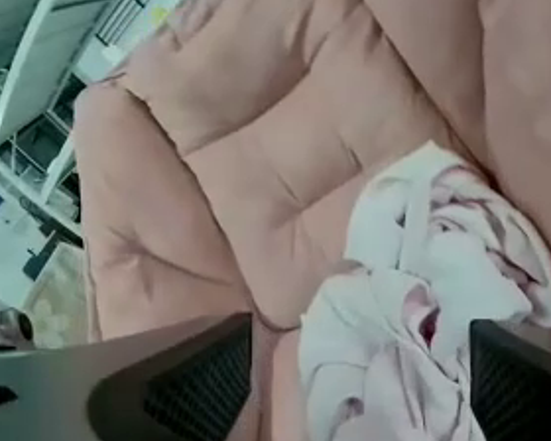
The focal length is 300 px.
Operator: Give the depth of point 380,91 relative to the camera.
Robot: About 27.7 cm from the camera.
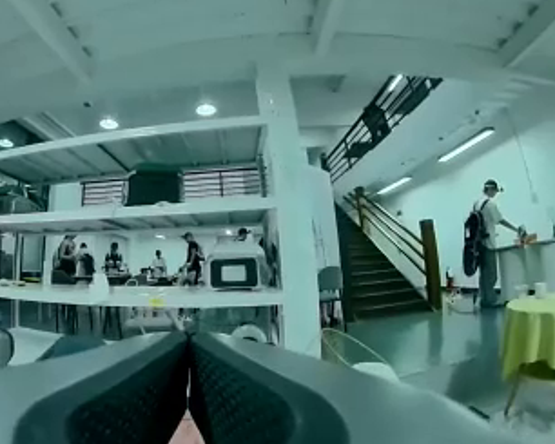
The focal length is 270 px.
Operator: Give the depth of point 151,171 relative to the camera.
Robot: About 122.8 cm from the camera.
